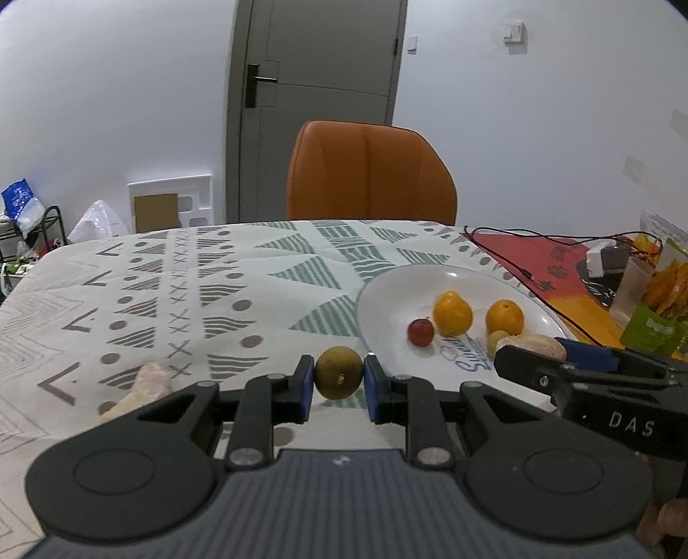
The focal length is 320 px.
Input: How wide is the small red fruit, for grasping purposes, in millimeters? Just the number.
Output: 25
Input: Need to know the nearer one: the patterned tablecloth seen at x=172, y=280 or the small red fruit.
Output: small red fruit
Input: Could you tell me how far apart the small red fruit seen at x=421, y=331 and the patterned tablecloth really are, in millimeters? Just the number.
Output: 261
